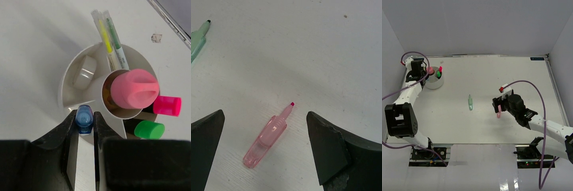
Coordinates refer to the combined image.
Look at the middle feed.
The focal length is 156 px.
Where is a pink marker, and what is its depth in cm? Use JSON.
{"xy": [267, 137], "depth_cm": 22.6}
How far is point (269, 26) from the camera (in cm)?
28.4
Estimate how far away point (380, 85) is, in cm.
26.2
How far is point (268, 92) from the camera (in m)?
0.255
